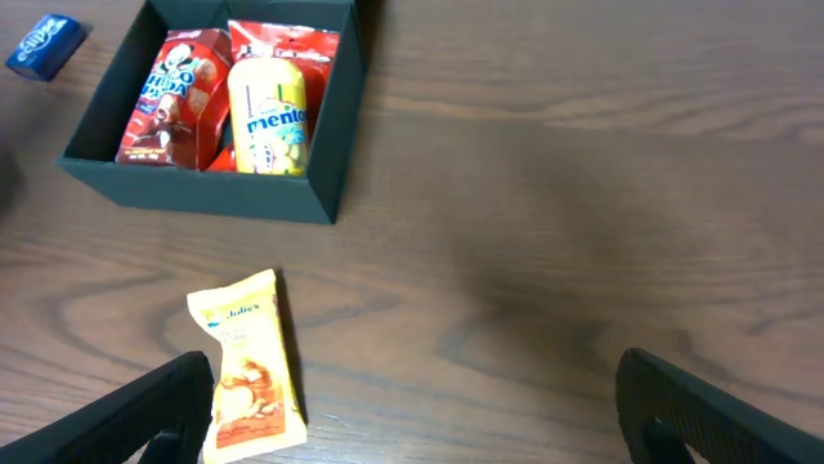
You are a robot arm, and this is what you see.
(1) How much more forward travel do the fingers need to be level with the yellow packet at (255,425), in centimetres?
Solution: 12.8 centimetres
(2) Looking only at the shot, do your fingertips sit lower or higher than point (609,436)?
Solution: Higher
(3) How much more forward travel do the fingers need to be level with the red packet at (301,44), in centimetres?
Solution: 34.6 centimetres
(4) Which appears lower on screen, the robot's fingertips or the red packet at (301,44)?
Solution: The robot's fingertips
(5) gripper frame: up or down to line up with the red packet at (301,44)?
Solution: Up
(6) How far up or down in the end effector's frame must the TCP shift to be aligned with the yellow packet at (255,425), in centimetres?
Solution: 16.6 centimetres down
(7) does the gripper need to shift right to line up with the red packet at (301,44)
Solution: No
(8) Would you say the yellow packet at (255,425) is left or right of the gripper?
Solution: Left
